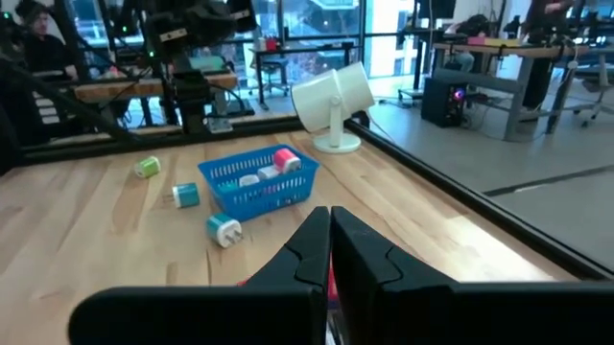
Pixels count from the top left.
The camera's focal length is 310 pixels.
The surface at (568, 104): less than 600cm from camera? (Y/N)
Y.
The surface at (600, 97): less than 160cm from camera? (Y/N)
N.
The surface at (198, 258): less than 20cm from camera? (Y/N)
N.
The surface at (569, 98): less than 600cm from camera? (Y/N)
Y.
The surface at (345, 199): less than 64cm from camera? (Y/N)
Y.
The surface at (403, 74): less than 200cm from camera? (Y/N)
N.
